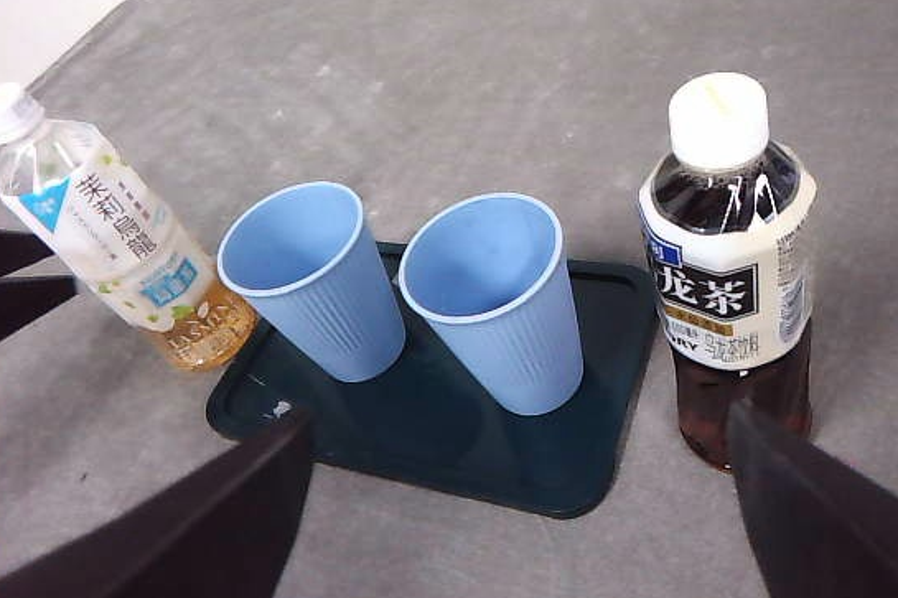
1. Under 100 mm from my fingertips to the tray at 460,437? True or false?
false
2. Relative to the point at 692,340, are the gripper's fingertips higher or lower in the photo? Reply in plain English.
In the photo, the gripper's fingertips appear lower than the point at 692,340.
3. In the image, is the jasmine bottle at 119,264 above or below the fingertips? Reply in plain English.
The jasmine bottle at 119,264 appears above the fingertips in the image.
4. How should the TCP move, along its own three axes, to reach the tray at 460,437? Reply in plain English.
Using the gripper's own axes, the move from the fingertips to the tray at 460,437 is 34 mm to the left, 173 mm down and 242 mm forward.
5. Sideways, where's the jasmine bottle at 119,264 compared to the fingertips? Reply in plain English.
Best guess: 228 mm to the left.
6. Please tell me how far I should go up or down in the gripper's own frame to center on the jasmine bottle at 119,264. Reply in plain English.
Shift 88 mm down.
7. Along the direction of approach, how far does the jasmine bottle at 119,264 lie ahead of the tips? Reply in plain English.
Roughly 289 mm.
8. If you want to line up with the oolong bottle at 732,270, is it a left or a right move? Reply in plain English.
It's right for the oolong bottle at 732,270.
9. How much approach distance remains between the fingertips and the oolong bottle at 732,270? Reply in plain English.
Roughly 127 mm.
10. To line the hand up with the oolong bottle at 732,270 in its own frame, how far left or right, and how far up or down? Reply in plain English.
It's 71 mm to the right and 25 mm down in the gripper's frame.
